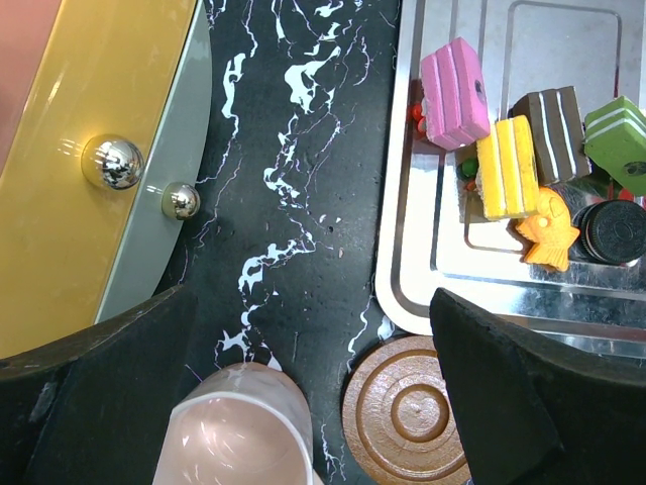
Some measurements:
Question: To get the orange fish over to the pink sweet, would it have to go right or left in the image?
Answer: left

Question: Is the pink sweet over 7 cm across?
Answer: no

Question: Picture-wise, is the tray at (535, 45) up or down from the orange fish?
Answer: up

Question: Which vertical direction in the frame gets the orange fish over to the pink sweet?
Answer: up

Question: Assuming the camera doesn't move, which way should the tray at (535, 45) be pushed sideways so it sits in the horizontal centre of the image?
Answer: left

